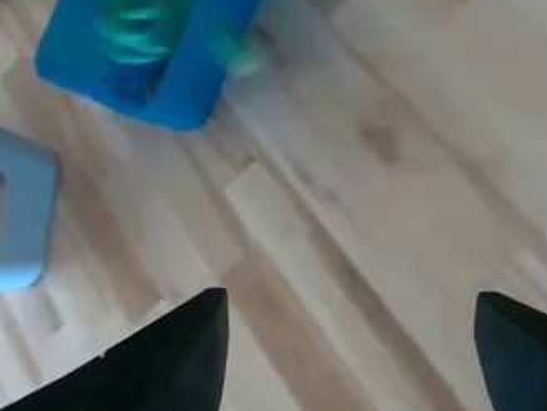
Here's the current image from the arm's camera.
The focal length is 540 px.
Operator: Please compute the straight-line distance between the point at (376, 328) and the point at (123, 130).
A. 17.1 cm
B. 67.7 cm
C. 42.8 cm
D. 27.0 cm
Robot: D.
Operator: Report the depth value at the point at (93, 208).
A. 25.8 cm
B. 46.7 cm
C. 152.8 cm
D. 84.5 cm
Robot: B.
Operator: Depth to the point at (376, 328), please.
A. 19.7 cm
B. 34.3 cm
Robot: B.
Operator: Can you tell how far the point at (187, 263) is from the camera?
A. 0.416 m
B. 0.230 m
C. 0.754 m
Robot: A.
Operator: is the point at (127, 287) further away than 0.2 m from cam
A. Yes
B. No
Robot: A.
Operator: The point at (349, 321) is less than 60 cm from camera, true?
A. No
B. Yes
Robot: B.
